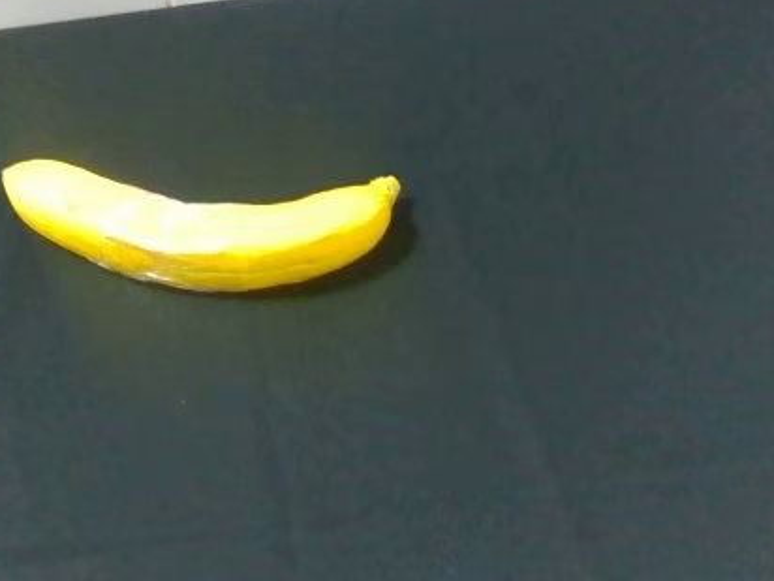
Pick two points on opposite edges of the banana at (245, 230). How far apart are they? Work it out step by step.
True size ~ 17.2 cm
Edges: (22, 220), (381, 237)
Size in pixels = sqrt((381 - 22)**2 + (237 - 220)**2) = 359 px
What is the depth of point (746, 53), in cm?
58.3
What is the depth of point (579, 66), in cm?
59.0
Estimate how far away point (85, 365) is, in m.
0.493
